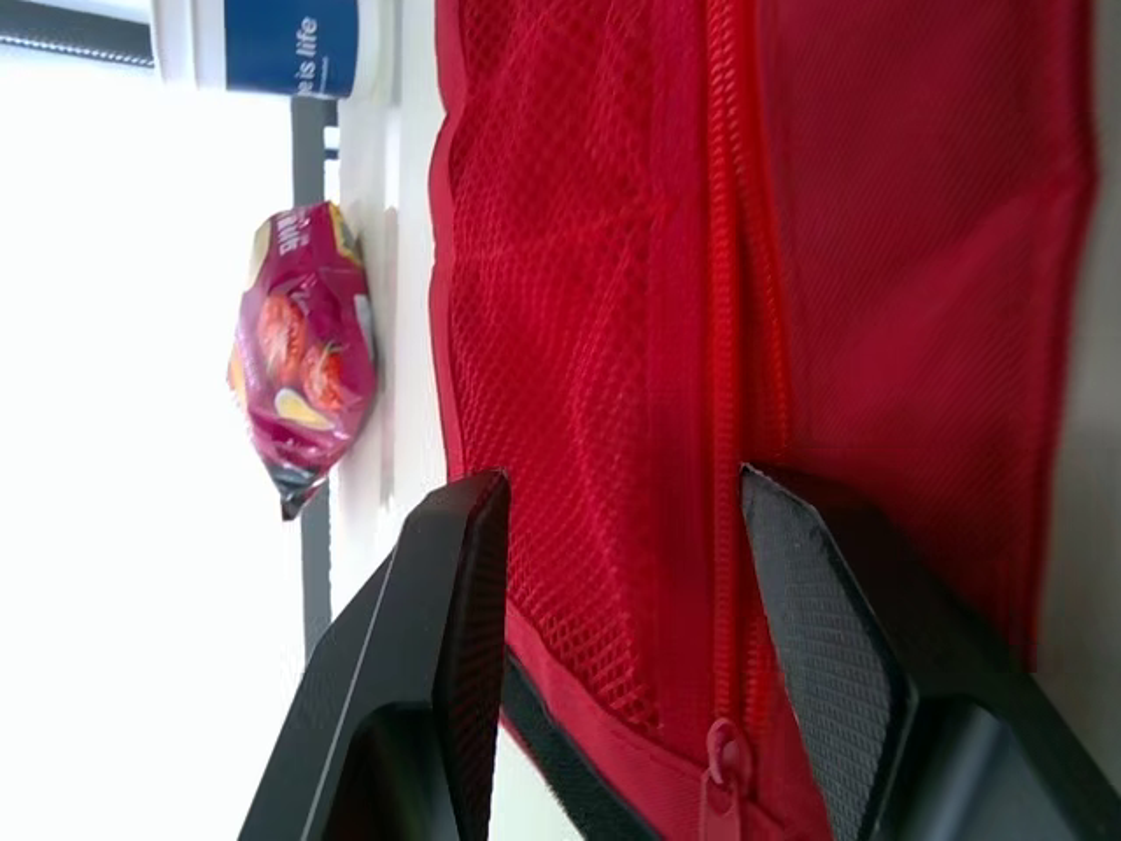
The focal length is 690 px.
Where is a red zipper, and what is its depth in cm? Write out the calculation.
Location: (741, 218)
Edge pixels: (714, 419), (789, 419)
Size in the image = 789 - 714 = 75 px
Real size ≈ 1.0 cm
Distance from the camera = focal length · real size / size in the image = 690 · 1.0 / 75 = 9.2 cm
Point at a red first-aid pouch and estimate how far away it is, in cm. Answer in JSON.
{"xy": [773, 232], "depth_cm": 8.6}
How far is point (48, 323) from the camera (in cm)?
61.4
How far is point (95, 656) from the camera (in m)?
0.685
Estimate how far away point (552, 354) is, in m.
0.133
